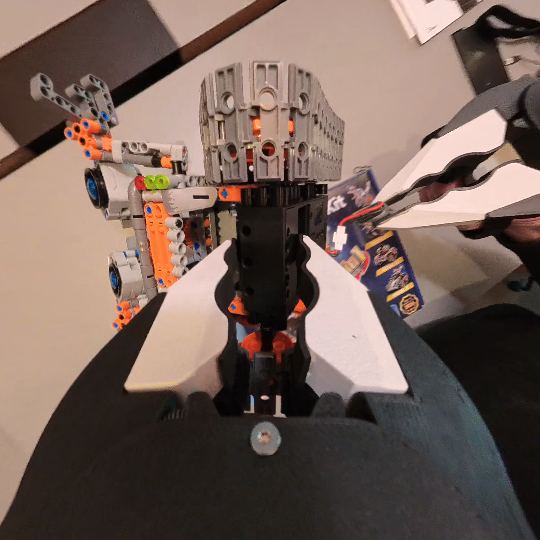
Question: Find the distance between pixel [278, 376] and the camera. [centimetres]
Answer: 12.4 centimetres from the camera.

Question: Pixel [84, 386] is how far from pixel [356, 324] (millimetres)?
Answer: Approximately 77 millimetres.

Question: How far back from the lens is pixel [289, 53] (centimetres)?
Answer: About 36.3 centimetres from the camera.

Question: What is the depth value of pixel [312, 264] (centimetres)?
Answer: It's about 10.8 centimetres away.

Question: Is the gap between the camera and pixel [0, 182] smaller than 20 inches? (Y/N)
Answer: Y.

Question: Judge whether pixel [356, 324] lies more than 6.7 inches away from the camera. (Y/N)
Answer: N.

